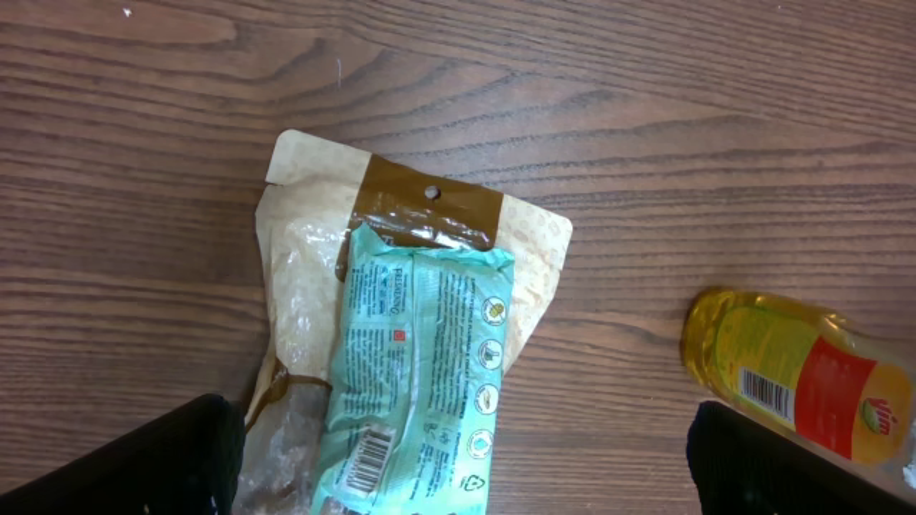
[INFO] left or right from the fingertips to the bottle: Right.
[INFO] planar end effector move to the teal pouch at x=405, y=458: Left by 0.022m, down by 0.091m.
[INFO] forward distance from fingertips along the approach axis to the teal pouch: 0.069m.
[INFO] the bottle distance from viewpoint: 0.215m.
